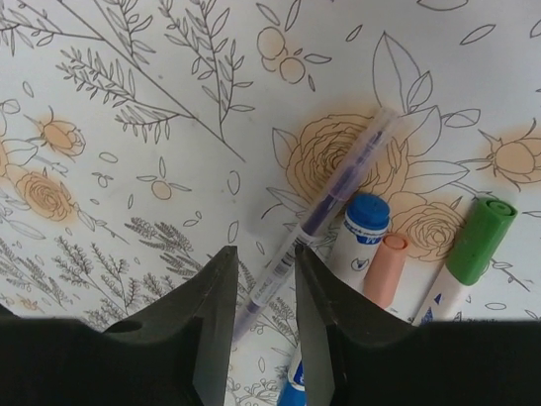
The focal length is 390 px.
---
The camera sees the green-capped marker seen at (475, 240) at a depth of 131 millimeters.
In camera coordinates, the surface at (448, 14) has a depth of 106 millimeters.
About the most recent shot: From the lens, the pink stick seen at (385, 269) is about 146 millimeters away.
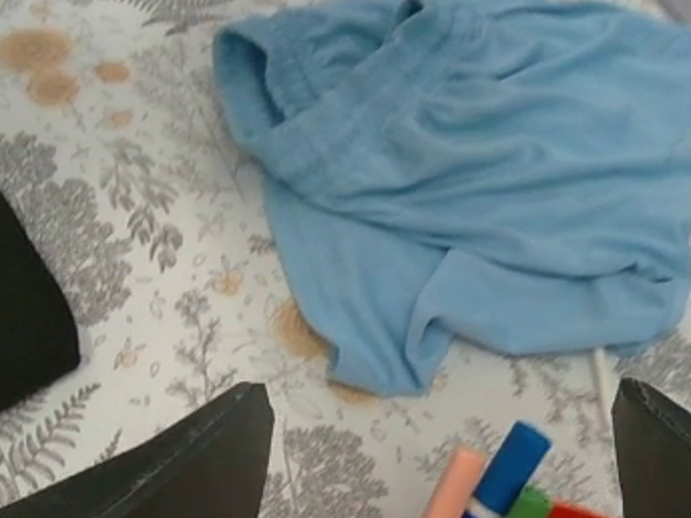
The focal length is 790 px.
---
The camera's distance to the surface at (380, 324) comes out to 425 millimeters.
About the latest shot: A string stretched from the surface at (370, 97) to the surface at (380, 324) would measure 148 millimeters.
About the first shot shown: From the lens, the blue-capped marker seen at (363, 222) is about 133 millimeters away.
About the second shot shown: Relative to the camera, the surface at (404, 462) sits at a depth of 386 millimeters.
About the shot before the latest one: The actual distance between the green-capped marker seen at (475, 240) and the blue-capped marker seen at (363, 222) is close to 38 millimeters.
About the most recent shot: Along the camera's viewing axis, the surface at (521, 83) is 534 millimeters out.
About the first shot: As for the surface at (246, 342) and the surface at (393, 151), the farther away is the surface at (246, 342).
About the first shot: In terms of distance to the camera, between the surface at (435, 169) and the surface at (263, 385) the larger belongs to the surface at (263, 385).
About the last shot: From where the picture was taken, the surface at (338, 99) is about 479 millimeters away.
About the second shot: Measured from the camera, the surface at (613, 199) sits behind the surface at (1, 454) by 88 millimeters.
